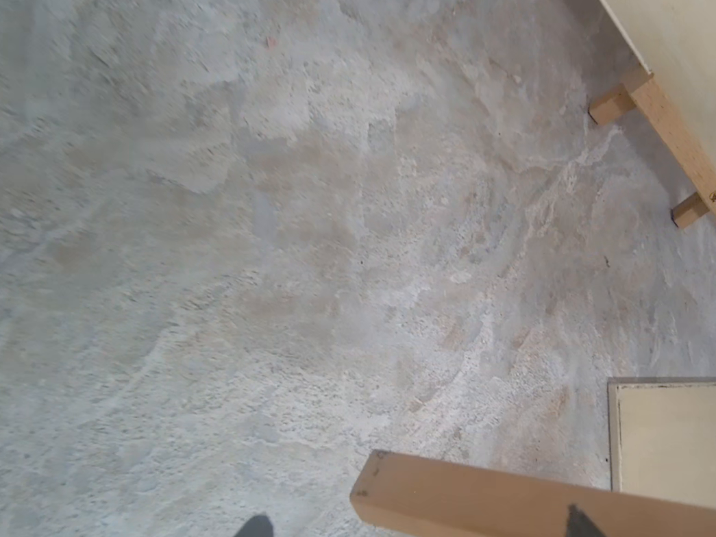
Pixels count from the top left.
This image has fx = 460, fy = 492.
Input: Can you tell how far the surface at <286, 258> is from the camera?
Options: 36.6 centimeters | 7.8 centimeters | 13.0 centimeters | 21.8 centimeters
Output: 21.8 centimeters
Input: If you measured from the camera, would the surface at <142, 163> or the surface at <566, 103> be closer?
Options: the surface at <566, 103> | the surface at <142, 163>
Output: the surface at <142, 163>
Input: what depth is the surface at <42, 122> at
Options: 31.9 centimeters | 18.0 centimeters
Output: 18.0 centimeters
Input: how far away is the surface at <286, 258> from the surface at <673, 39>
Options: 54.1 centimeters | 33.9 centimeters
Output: 33.9 centimeters
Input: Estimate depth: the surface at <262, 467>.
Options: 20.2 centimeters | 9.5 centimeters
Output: 20.2 centimeters
